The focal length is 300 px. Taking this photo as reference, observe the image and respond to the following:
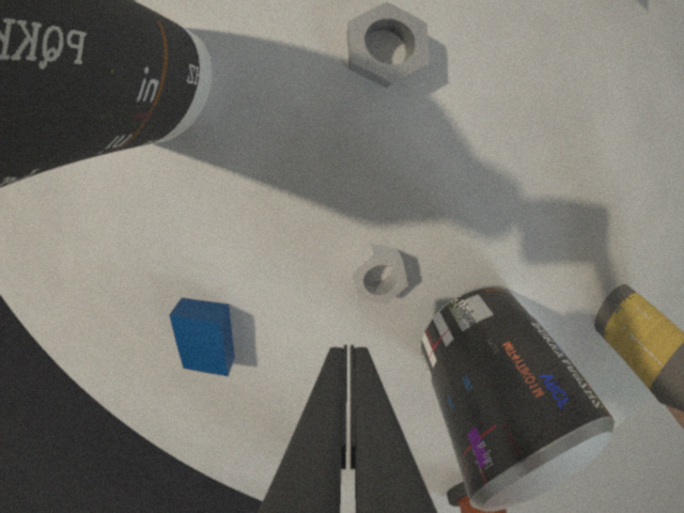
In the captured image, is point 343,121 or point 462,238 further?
point 462,238

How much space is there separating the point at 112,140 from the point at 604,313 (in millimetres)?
322

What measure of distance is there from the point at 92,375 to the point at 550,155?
0.397 metres

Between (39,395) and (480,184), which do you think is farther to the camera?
(39,395)

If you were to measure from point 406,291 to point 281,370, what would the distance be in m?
0.098

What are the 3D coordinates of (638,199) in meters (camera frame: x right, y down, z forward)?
(0.225, -0.043, 0.143)

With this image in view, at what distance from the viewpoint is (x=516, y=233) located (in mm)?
152

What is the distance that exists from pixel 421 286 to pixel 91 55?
0.173 meters

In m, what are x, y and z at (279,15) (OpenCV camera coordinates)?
(-0.028, -0.109, 0.102)

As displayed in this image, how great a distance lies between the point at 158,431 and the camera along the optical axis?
23.0 centimetres

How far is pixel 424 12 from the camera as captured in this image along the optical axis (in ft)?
0.337

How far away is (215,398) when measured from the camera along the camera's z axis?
20.1cm

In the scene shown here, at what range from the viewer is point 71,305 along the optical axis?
162 millimetres

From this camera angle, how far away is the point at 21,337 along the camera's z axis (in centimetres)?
25.9

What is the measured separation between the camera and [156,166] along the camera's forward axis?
128 millimetres

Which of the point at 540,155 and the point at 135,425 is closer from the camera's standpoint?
the point at 540,155

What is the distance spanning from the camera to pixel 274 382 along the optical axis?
0.633 feet
